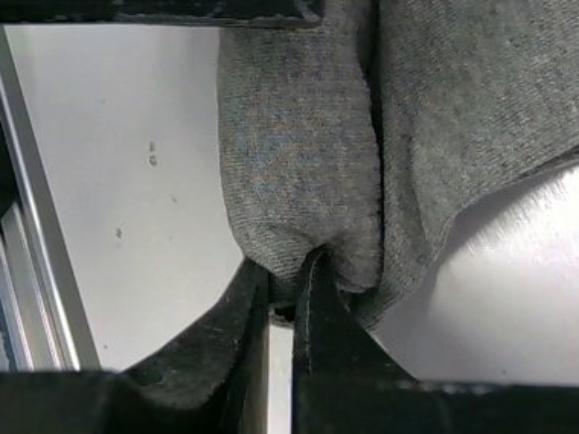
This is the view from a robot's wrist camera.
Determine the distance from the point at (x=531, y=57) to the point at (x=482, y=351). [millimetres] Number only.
67
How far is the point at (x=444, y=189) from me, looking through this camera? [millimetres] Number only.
129
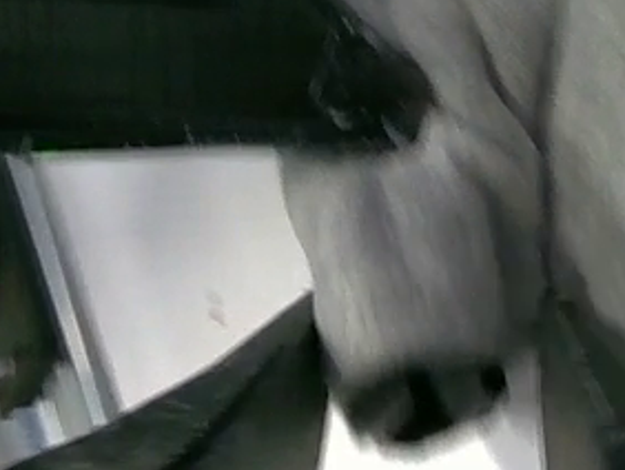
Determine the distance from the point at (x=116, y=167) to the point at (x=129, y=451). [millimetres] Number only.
237
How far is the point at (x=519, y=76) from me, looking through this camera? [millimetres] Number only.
141
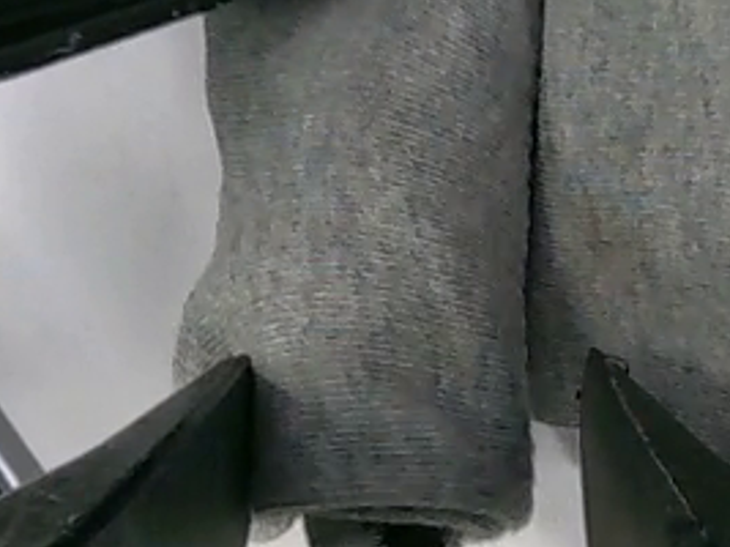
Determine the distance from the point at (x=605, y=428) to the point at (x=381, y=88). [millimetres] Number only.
54
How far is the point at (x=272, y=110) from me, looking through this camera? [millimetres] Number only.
153
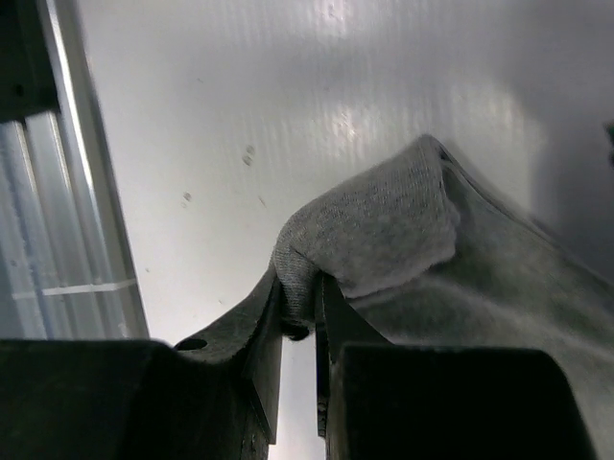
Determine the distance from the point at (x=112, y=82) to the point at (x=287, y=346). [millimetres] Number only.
160
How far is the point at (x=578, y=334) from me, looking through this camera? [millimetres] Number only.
132
